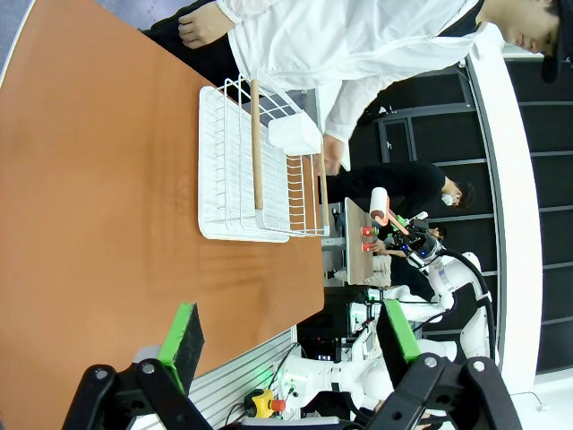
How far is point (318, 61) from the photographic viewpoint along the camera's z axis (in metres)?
0.70

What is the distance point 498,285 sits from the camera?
292.2 cm

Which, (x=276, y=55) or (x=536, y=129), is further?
(x=536, y=129)

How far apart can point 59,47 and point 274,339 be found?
97.0 cm

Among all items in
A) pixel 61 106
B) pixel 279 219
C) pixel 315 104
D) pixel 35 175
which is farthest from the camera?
pixel 315 104

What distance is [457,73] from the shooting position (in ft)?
10.76

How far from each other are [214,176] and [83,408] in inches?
23.50

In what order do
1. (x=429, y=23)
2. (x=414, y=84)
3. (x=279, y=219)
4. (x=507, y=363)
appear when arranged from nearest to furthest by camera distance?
(x=429, y=23)
(x=279, y=219)
(x=507, y=363)
(x=414, y=84)

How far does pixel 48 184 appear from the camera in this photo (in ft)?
1.02

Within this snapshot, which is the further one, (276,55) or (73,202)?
(276,55)

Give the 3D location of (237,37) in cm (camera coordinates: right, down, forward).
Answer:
(-11.2, -42.0, 66.2)

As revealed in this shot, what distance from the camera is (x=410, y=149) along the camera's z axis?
3451 millimetres

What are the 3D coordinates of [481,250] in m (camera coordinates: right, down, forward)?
(2.094, 0.328, 3.048)

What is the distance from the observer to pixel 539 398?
2.29 metres

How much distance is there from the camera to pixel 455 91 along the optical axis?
3.29 metres

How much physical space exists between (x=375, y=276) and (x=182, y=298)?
2.35m

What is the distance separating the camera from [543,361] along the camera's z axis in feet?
8.18

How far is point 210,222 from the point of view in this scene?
2.040ft

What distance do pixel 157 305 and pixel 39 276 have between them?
0.20 metres

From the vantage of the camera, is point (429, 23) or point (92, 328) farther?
point (429, 23)

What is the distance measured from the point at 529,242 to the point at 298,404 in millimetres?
3000

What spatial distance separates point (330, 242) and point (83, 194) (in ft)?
6.38

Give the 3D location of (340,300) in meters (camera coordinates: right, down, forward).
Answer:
(0.325, 0.481, 1.881)
